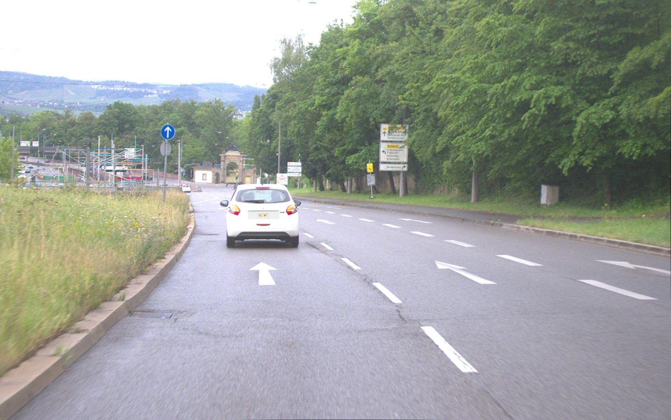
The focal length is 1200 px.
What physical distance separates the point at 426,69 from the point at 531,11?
25706 mm

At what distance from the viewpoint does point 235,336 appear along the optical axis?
12.1m

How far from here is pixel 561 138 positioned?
42.5 m

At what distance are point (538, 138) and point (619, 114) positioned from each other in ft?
12.5

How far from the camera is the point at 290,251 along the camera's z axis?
2665 centimetres

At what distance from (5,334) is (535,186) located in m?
47.6

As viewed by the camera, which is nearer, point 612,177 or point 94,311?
point 94,311

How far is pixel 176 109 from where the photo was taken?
46941mm

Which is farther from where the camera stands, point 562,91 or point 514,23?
point 514,23

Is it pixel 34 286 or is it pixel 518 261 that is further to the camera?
pixel 518 261

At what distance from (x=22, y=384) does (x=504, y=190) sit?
5540 cm

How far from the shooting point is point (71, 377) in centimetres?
941

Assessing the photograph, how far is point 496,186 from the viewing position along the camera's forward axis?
6280 centimetres

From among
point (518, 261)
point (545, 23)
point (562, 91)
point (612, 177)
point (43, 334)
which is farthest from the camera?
point (545, 23)

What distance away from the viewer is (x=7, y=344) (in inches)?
347

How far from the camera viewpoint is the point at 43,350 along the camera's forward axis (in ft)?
31.7

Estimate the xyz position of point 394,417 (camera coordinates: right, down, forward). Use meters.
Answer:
(0.42, 1.42, 8.10)

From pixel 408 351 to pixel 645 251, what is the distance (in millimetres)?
16077

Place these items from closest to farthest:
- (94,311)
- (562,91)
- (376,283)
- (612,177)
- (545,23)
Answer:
(94,311) → (376,283) → (562,91) → (612,177) → (545,23)

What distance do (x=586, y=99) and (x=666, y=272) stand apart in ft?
71.4

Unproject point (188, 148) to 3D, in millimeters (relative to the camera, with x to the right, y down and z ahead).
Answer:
(-5728, -2231, 47374)

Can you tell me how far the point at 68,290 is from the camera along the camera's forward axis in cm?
1258

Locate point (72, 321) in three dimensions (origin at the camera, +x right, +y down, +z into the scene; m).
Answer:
(-2.36, 1.03, 10.84)
